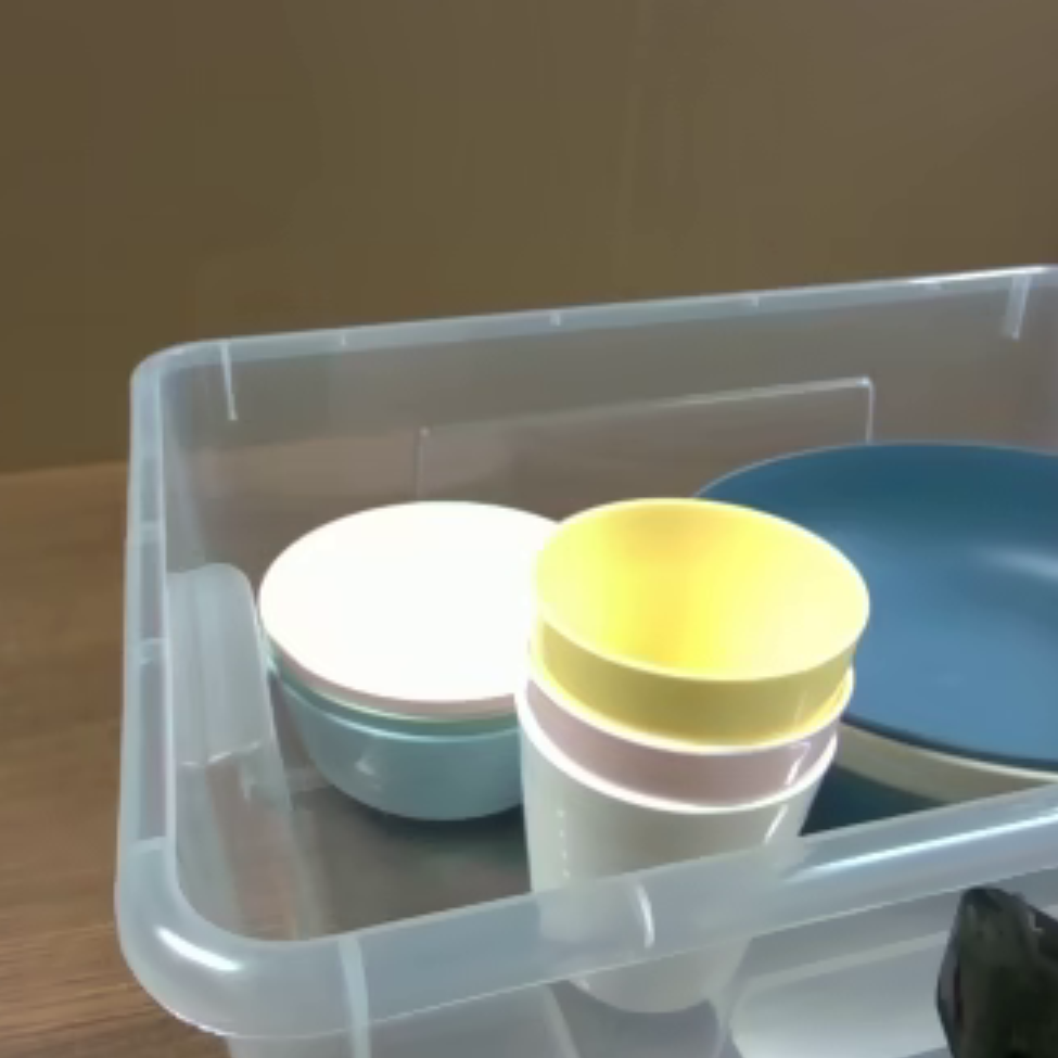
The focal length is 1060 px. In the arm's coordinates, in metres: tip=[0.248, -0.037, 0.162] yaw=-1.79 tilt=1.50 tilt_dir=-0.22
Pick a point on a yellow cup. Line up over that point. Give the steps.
Yellow cup: at (704, 607)
Spot straight below the gripper: below the picture
Offset right in the picture ≈ 0.063 m
Offset up in the picture ≈ 0.152 m
Picture right, in the arm's axes = (cos(yaw), sin(yaw)) = (cos(-1.79), sin(-1.79)) = (-0.217, -0.976)
Picture up, in the arm's axes = (-sin(yaw), cos(yaw)) = (0.976, -0.217)
Move = offset right × picture right + offset up × picture up = 0.063 × (-0.217, -0.976) + 0.152 × (0.976, -0.217) = (0.135, -0.094) m
New position = tip + move = (0.248, -0.037) + (0.135, -0.094) = (0.383, -0.131) m
Length of the move = √(0.135² + (-0.094)²) = 0.165 m
Lined up before moving (within 0.02 m)? 0.165 ≥ 0.02, so no
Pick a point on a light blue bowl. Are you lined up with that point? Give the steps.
Light blue bowl: at (421, 769)
Spot straight below the gripper: below the picture
Offset right in the picture ≈ -0.008 m
Offset up in the picture ≈ 0.180 m
Picture right, in the arm's axes = (cos(yaw), sin(yaw)) = (cos(-1.79), sin(-1.79)) = (-0.217, -0.976)
Picture up, in the arm's axes = (-sin(yaw), cos(yaw)) = (0.976, -0.217)
Move = offset right × picture right + offset up × picture up = -0.008 × (-0.217, -0.976) + 0.180 × (0.976, -0.217) = (0.177, -0.031) m
New position = tip + move = (0.248, -0.037) + (0.177, -0.031) = (0.425, -0.068) m
Length of the move = √(0.177² + (-0.031)²) = 0.180 m
Lined up (within 0.02 m)? 0.180 ≥ 0.02, so no
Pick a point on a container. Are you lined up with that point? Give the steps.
Container: at (515, 431)
Spot straight below the gripper: below the picture
Offset right in the picture ≈ 0.027 m
Offset up in the picture ≈ 0.308 m
Picture right, in the arm's axes = (cos(yaw), sin(yaw)) = (cos(-1.79), sin(-1.79)) = (-0.217, -0.976)
Picture up, in the arm's axes = (-sin(yaw), cos(yaw)) = (0.976, -0.217)
Move = offset right × picture right + offset up × picture up = 0.027 × (-0.217, -0.976) + 0.308 × (0.976, -0.217) = (0.295, -0.093) m
New position = tip + move = (0.248, -0.037) + (0.295, -0.093) = (0.543, -0.130) m
Length of the move = √(0.295² + (-0.093)²) = 0.309 m
Lined up (within 0.02 m)? 0.309 ≥ 0.02, so no
